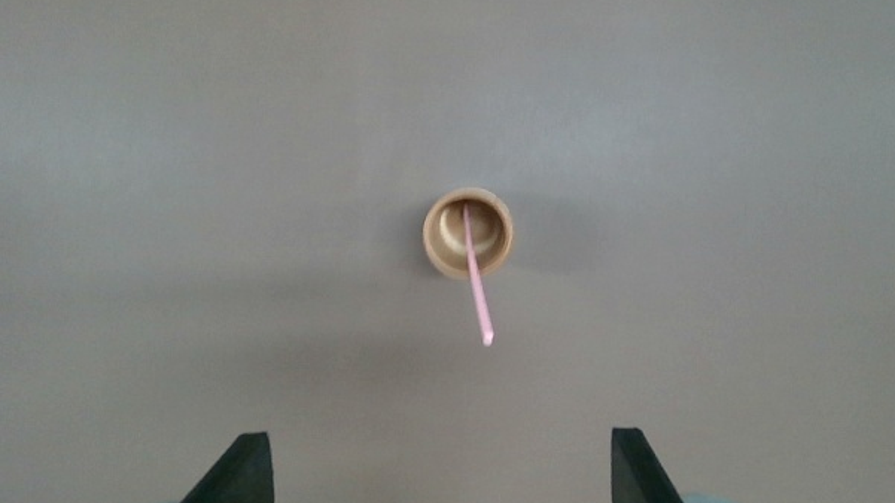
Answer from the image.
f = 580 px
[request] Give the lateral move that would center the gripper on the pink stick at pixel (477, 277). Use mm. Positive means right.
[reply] 11
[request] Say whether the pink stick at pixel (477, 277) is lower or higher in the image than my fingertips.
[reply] higher
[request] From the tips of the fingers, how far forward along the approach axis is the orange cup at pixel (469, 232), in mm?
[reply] 412
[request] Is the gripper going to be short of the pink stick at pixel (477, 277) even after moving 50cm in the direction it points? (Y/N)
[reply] N
